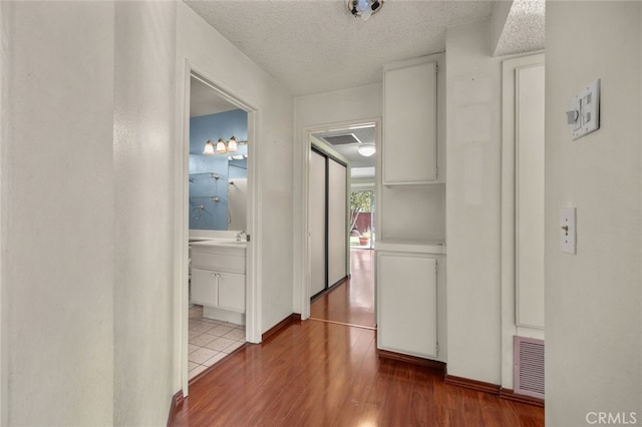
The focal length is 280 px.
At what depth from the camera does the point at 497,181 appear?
1901 mm

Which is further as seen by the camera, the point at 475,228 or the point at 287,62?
the point at 287,62

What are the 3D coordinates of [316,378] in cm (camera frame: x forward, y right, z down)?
(206, -3, 121)

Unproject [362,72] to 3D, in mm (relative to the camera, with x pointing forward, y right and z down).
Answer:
(2695, 399, -1350)

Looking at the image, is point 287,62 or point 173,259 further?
point 287,62

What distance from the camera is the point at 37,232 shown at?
563 mm

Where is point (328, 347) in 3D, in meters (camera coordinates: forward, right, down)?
(2.56, 0.07, 1.22)

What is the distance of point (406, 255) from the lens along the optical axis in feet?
7.47

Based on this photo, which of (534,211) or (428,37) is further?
(428,37)

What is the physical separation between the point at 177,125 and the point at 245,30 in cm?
92

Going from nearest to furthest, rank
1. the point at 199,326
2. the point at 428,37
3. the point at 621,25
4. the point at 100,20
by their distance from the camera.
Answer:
the point at 621,25, the point at 100,20, the point at 428,37, the point at 199,326

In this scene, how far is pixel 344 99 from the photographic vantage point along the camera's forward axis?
3.07 meters

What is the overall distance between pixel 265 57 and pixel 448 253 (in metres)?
2.21

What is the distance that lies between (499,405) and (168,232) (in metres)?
2.28

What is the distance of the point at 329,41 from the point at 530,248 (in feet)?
6.74

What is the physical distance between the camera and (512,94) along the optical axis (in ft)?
6.09

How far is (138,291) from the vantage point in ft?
3.42

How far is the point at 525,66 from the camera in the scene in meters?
1.82

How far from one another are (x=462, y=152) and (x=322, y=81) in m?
1.61

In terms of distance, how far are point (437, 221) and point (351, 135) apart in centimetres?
231

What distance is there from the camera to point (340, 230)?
16.5ft

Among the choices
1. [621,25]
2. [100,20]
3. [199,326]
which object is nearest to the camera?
[621,25]

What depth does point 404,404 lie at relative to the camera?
1783 millimetres
